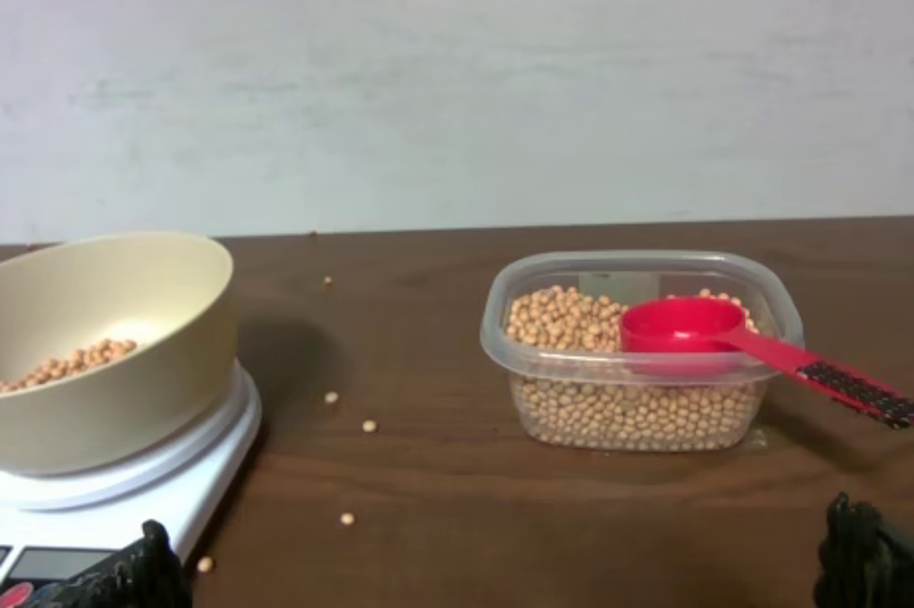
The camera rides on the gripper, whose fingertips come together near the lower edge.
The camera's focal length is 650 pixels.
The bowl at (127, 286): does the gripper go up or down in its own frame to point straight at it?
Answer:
Down.
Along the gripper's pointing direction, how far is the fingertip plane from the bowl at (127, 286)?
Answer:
Approx. 30.3cm.
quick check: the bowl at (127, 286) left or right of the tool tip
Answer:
Left.
